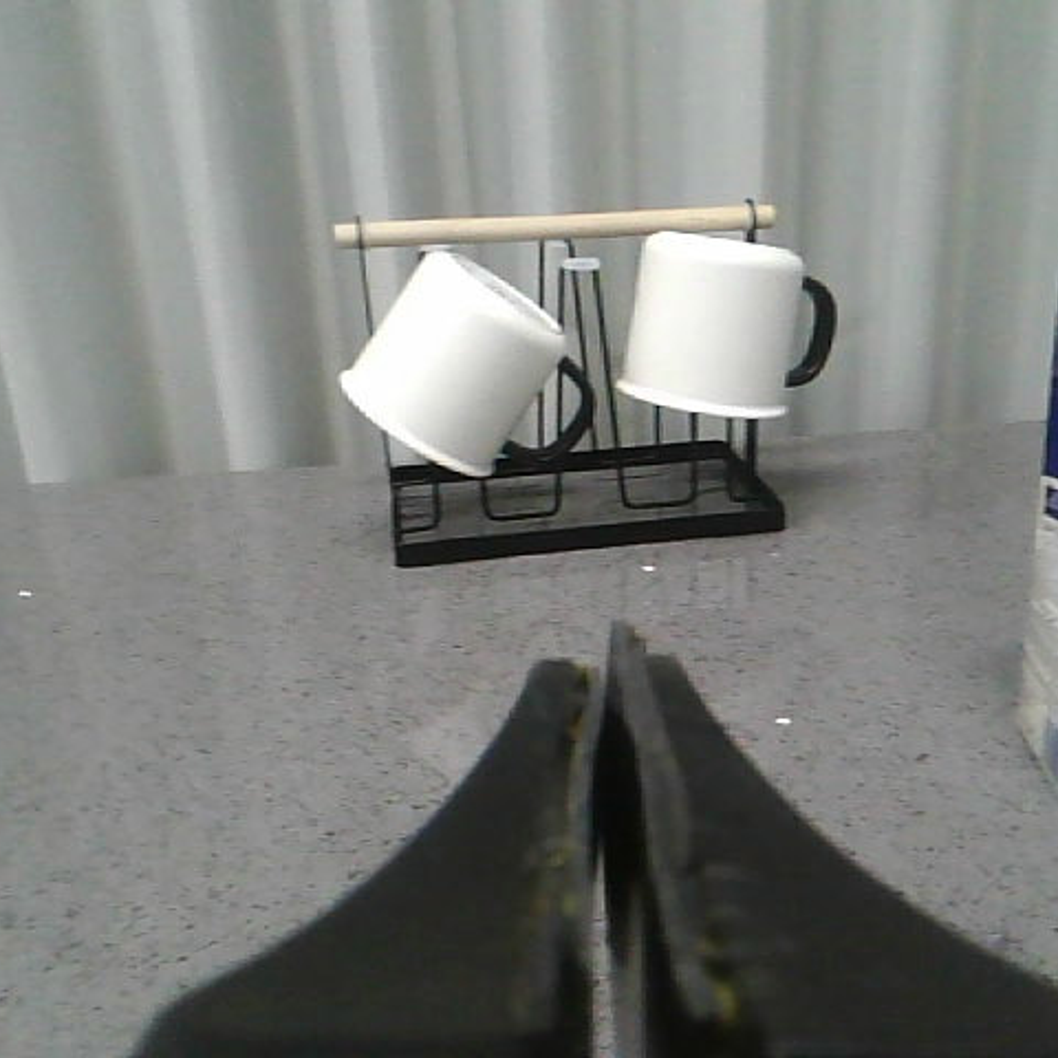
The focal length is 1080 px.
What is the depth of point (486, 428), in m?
0.557
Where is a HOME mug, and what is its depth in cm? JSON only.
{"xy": [463, 351], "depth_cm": 53.5}
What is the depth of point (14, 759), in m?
0.442
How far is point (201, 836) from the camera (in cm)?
39.4
